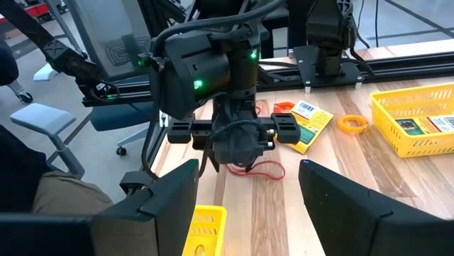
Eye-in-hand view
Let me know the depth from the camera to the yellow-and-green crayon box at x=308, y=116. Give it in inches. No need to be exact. about 17 inches
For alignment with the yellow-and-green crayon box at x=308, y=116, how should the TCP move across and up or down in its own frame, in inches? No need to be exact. right: 6 inches, then down: 3 inches
